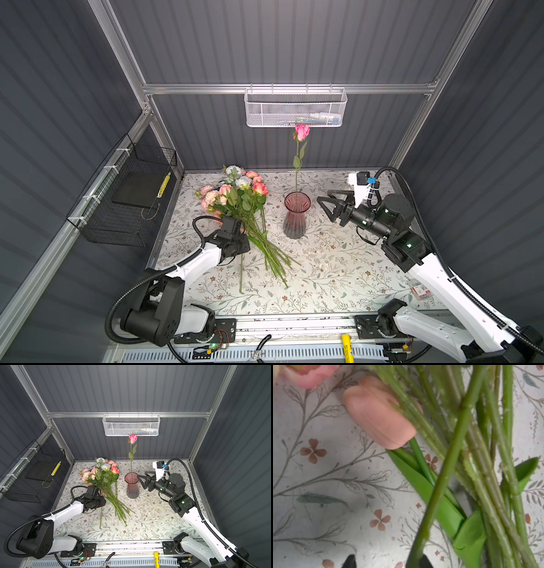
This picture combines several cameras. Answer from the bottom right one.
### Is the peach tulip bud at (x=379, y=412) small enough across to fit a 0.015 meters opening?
no

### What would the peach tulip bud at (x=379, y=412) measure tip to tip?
Probably 0.041 meters.

